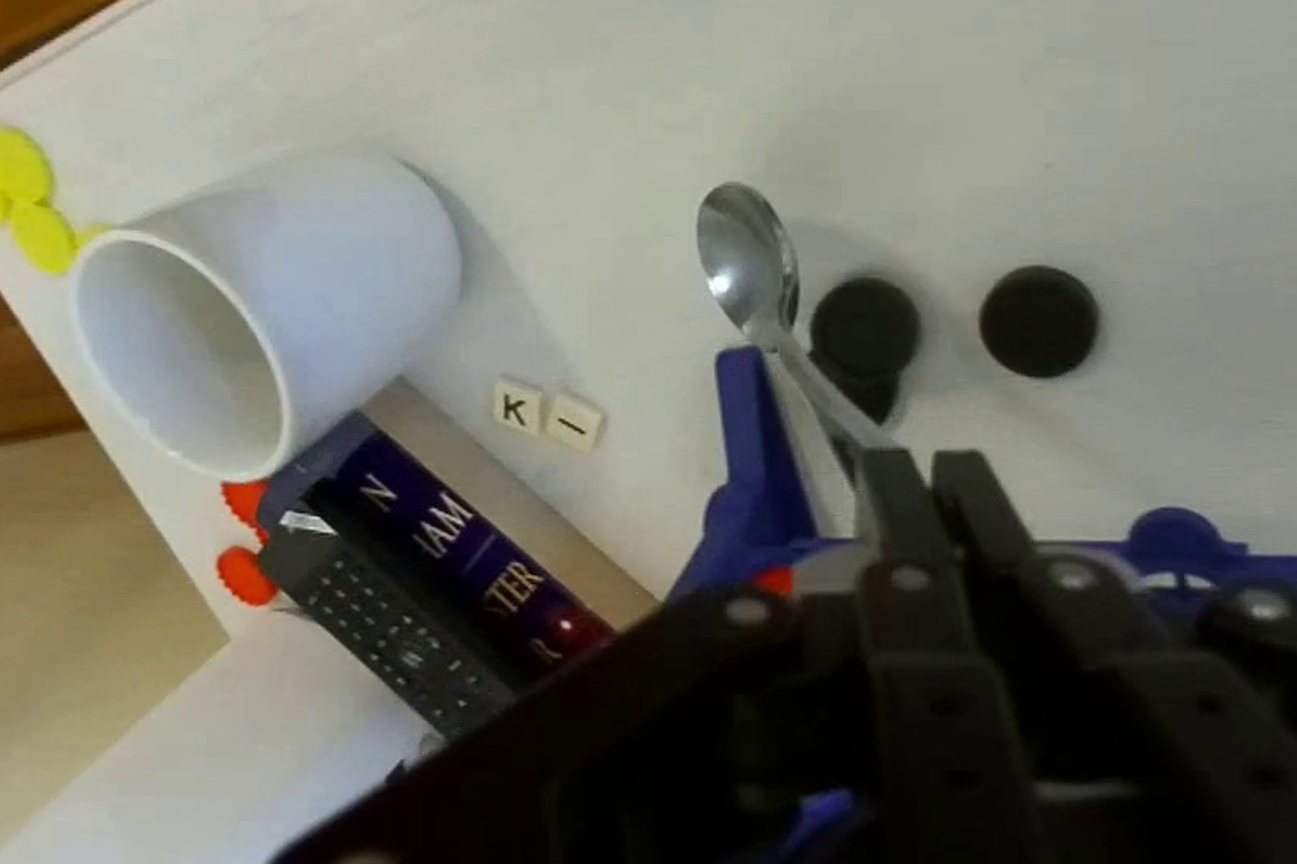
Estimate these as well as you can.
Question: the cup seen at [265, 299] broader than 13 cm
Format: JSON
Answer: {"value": false}

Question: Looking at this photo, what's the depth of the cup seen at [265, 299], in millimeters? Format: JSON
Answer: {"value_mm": 311}

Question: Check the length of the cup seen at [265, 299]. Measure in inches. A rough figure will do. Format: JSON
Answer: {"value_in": 5}

